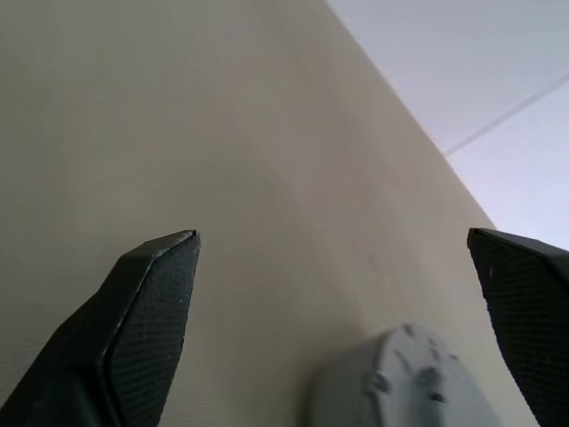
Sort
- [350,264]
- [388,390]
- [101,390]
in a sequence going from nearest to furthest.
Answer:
1. [101,390]
2. [388,390]
3. [350,264]

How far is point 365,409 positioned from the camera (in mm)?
132

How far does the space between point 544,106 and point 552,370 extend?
71.7 cm

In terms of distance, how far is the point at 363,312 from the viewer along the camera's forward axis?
215 millimetres

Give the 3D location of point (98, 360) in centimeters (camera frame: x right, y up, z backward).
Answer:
(-2.6, -2.1, -5.7)

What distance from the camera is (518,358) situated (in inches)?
3.12

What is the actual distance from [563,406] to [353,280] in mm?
160

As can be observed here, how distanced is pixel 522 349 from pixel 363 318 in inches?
5.40

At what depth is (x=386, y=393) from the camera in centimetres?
13.6

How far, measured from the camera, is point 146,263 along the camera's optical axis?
0.075m

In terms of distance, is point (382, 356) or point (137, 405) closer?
point (137, 405)

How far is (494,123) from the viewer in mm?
681

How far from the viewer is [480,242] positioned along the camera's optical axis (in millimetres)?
96

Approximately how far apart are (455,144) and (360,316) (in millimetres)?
594

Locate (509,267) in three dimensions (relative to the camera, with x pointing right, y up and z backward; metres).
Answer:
(0.047, -0.011, -0.083)

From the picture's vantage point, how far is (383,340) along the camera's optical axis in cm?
15.7

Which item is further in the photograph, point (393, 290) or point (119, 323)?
point (393, 290)
